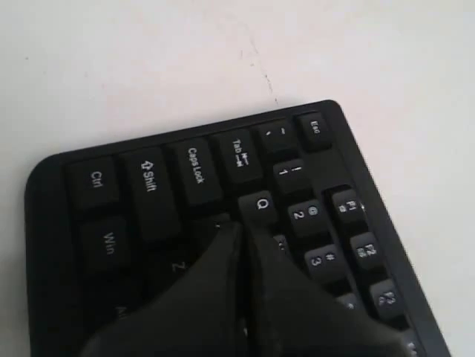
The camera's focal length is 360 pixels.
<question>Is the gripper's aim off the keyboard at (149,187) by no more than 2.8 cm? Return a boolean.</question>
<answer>false</answer>
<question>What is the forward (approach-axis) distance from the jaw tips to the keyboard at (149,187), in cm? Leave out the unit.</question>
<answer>2.9</answer>
